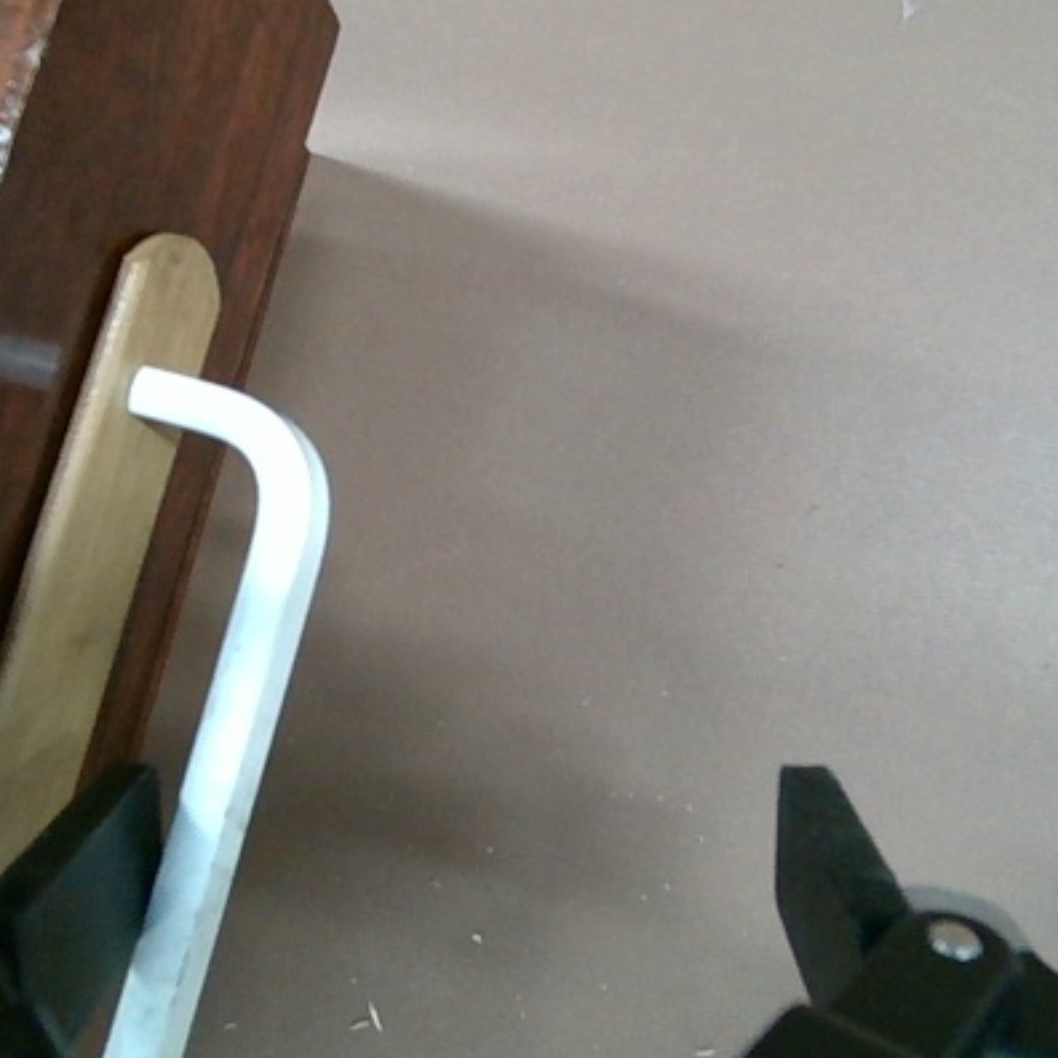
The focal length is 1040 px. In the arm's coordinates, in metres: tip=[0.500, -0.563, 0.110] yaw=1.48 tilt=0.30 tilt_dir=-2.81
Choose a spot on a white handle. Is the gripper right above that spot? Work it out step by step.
White handle: at (265, 629)
Where the gripper would land: (558, 736)
Error right in the picture ≈ -0.024 m
Error up in the picture ≈ 0.030 m
Picture right, in the arm's axes = (cos(yaw), sin(yaw)) = (cos(1.48), sin(1.48)) = (0.091, 0.996)
Picture up, in the arm's axes = (-sin(yaw), cos(yaw)) = (-0.996, 0.091)
Move = error right · picture right + error up · picture up = -0.024 · (0.091, 0.996) + 0.030 · (-0.996, 0.091) = (-0.032, -0.021) m
New position = tip + move = (0.500, -0.563) + (-0.032, -0.021) = (0.468, -0.584) m
Length of the move = √((-0.032)² + (-0.021)²) = 0.038 m
Lined up (within 0.02 m)? 0.038 ≥ 0.02, so no
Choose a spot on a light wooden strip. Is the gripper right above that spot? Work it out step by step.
Light wooden strip: at (116, 458)
Where the gripper would land: (558, 736)
Error right in the picture ≈ -0.054 m
Error up in the picture ≈ 0.057 m
Picture right, in the arm's axes = (cos(yaw), sin(yaw)) = (cos(1.48), sin(1.48)) = (0.091, 0.996)
Picture up, in the arm's axes = (-sin(yaw), cos(yaw)) = (-0.996, 0.091)
Move = error right · picture right + error up · picture up = -0.054 · (0.091, 0.996) + 0.057 · (-0.996, 0.091) = (-0.062, -0.049) m
New position = tip + move = (0.500, -0.563) + (-0.062, -0.049) = (0.438, -0.612) m
Length of the move = √((-0.062)² + (-0.049)²) = 0.079 m
Lined up (within 0.02 m)? 0.079 ≥ 0.02, so no
